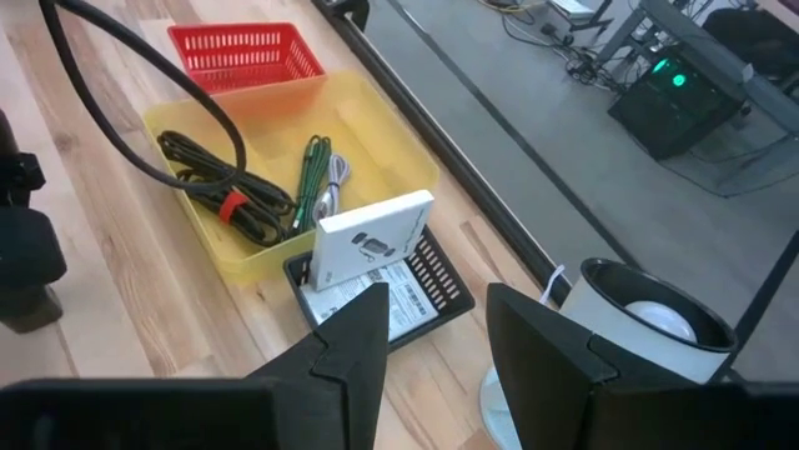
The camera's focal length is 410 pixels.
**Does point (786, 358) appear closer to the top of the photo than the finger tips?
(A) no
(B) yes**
A

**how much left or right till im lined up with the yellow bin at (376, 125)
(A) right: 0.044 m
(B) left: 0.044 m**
B

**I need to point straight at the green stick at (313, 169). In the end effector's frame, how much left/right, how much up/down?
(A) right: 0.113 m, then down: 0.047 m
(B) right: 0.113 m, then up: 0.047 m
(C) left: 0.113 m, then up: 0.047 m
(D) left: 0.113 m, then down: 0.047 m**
D

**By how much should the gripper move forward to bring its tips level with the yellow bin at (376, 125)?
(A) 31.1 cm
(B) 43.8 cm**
B

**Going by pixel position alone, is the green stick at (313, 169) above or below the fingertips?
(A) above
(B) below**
A

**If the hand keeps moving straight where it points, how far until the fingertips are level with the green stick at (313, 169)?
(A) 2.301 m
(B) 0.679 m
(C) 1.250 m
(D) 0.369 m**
D

